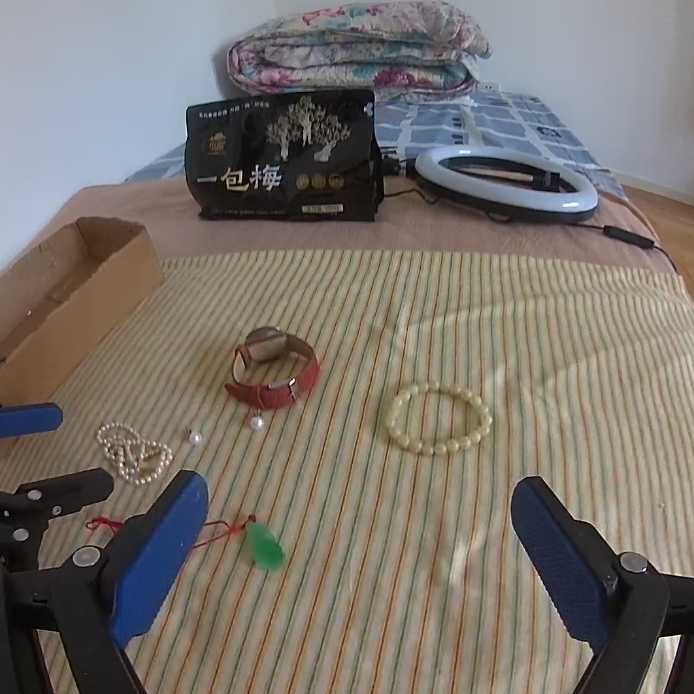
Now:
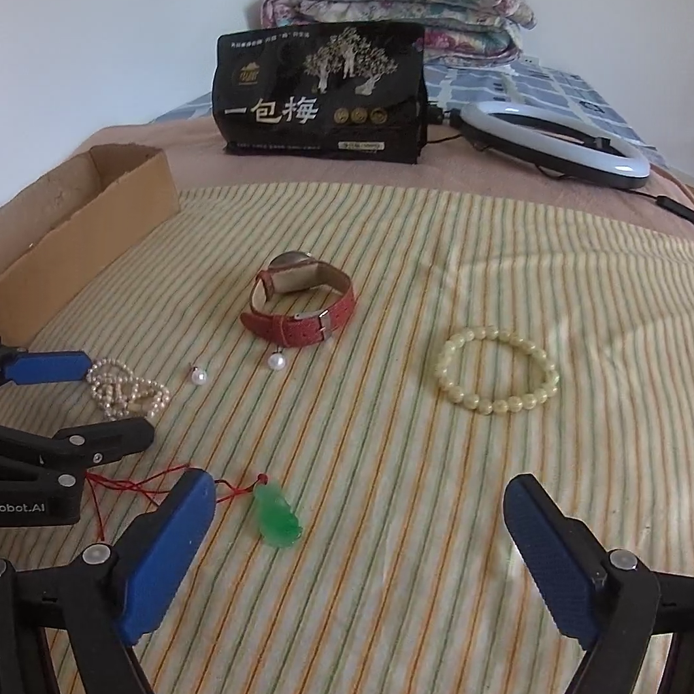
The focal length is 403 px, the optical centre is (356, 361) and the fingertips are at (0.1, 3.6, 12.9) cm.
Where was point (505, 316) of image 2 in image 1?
[447, 369]
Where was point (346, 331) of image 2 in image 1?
[312, 394]
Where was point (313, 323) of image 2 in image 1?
[285, 390]
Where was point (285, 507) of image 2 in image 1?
[271, 539]
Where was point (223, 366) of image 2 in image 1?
[214, 428]
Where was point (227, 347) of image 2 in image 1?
[216, 412]
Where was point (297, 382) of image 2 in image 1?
[275, 438]
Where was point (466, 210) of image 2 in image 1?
[416, 268]
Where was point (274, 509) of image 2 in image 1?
[262, 541]
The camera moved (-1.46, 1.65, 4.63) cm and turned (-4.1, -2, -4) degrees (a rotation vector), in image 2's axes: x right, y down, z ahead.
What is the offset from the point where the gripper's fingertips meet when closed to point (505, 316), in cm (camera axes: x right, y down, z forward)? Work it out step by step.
Same point in image 1: (447, 369)
Lens distortion: too large to triangulate
Depth by eye ≈ 22.0 cm
Right of the camera ≈ 8.6 cm
Down from the camera ≈ -2.6 cm
Offset = (right, down, depth) - fingertips = (8.6, -2.6, 22.0) - (0.1, 3.6, 12.9) = (8.5, -6.2, 9.1) cm
If I closed now, would that point be between the fingertips? no
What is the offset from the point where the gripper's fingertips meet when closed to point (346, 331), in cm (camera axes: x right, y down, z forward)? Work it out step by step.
Same point in image 1: (312, 394)
Lens distortion: small
With the camera's turn undone = (312, 394) rotated by (4.1, 2, 4) degrees = (325, 362)
Parallax in y = 362 - 331 = 31 px
Pixels from centre = 362 - 361 = 1 px
Depth = (focal length · move down - pixels from centre · move ahead) / parallax = (403 · 1.65 - 1 · 4.63) / 31 = (664.95 - 4.63) / 31 = 660.32 / 31 = 21.3 cm
Right of the camera = (x - centre x) · depth / focal length = (346 - 356) · 21.3 / 403 = -0.5 cm
Down from the camera = (y - centre y) · depth / focal length = (331 - 361) · 21.3 / 403 = -1.6 cm
Offset = (right, down, depth) - fingertips = (-0.5, -1.6, 21.3) - (0.1, 3.6, 12.9) = (-0.6, -5.2, 8.4) cm
If I closed now, would that point be between the fingertips? no
